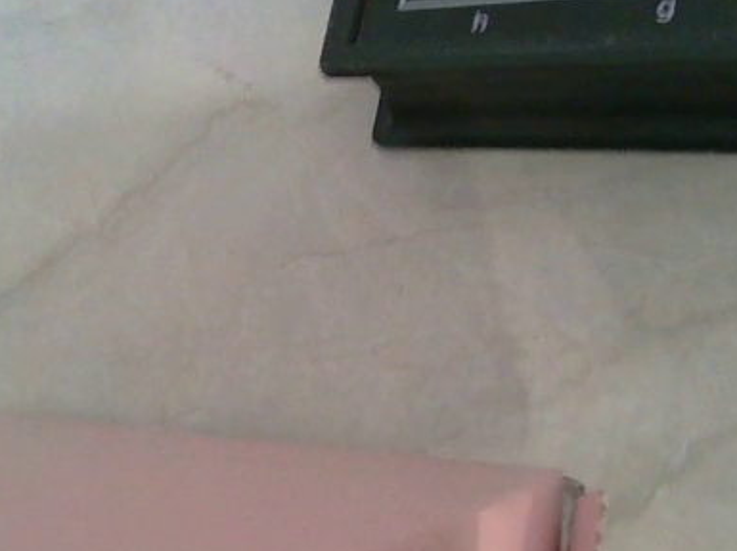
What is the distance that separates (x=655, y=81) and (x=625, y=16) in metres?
0.017

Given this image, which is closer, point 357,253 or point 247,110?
point 357,253

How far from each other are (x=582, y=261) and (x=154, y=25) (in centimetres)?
17.6

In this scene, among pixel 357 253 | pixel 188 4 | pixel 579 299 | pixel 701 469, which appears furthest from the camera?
pixel 188 4

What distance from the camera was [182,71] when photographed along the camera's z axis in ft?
0.862

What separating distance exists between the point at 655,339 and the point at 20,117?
239mm

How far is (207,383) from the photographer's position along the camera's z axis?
0.731ft

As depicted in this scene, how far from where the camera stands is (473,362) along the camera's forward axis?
0.646 ft

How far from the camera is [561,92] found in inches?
7.31

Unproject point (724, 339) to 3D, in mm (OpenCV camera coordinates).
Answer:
(83, 15, 178)

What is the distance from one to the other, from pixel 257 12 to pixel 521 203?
11.7 cm

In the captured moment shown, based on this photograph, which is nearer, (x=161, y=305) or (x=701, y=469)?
(x=701, y=469)

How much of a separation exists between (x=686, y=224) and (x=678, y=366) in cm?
3.6

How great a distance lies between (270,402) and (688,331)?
11.2cm

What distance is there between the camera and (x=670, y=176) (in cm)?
19.4

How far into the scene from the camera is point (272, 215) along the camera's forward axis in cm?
23.2

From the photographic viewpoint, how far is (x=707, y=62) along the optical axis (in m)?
0.158

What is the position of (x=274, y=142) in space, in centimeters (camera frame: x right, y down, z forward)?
(-3.0, -4.2, 24.0)

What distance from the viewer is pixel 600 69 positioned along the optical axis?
167 mm

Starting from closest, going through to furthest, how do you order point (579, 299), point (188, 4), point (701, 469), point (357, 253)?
point (701, 469) < point (579, 299) < point (357, 253) < point (188, 4)

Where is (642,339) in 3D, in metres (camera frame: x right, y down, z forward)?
(0.066, 0.016, 0.184)

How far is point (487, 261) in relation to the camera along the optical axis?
204mm

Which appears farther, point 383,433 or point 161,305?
point 161,305
